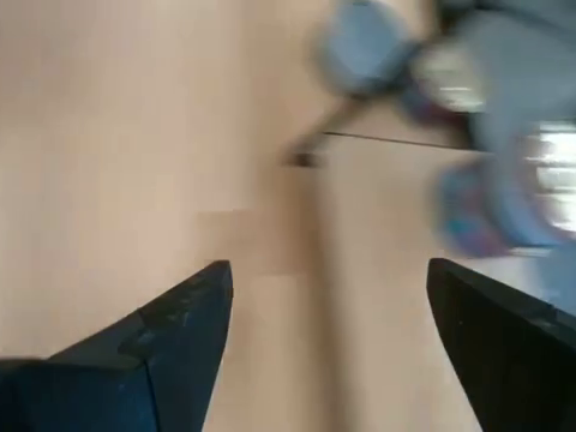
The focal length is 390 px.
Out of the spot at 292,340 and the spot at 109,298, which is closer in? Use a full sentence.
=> Of the spot at 292,340 and the spot at 109,298, nearest the camera position is the spot at 109,298.
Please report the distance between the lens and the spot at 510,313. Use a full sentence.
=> The scene depth at the spot at 510,313 is 72 mm.
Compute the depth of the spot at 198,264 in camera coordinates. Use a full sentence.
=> Measured from the camera, the spot at 198,264 is 262 mm away.
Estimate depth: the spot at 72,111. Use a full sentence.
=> Along the camera's viewing axis, the spot at 72,111 is 249 mm out.
